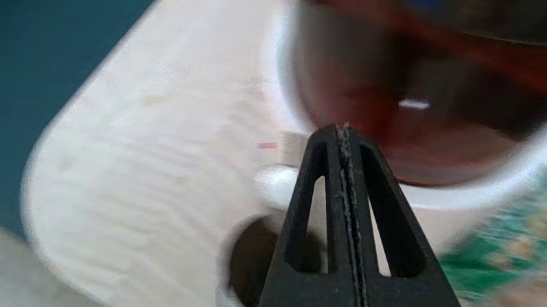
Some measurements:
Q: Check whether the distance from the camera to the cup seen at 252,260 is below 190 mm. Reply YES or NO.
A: NO
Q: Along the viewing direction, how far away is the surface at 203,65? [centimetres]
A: 58 cm
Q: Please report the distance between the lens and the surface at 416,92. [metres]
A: 0.20 m
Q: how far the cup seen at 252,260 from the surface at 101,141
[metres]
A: 0.30 m
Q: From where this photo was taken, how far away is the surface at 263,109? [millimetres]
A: 541 mm
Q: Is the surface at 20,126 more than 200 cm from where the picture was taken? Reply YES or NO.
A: NO
